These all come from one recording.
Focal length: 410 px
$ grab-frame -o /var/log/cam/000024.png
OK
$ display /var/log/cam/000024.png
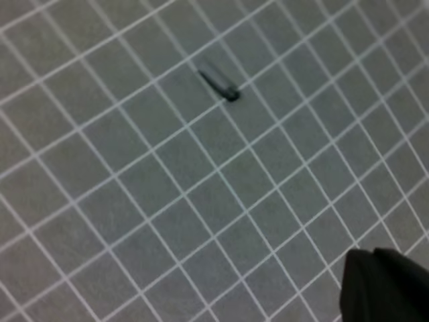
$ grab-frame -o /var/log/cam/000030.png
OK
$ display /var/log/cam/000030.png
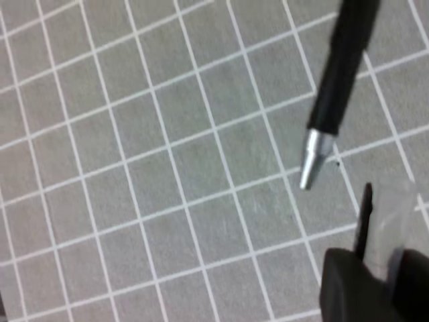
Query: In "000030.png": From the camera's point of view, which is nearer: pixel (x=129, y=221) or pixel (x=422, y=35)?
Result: pixel (x=422, y=35)
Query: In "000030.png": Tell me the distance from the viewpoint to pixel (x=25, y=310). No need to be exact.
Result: 34 centimetres
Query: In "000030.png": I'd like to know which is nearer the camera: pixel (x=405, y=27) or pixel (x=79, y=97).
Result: pixel (x=405, y=27)
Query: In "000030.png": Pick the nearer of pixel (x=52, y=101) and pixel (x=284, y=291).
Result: pixel (x=284, y=291)
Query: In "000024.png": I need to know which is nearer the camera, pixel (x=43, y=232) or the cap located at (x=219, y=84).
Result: pixel (x=43, y=232)
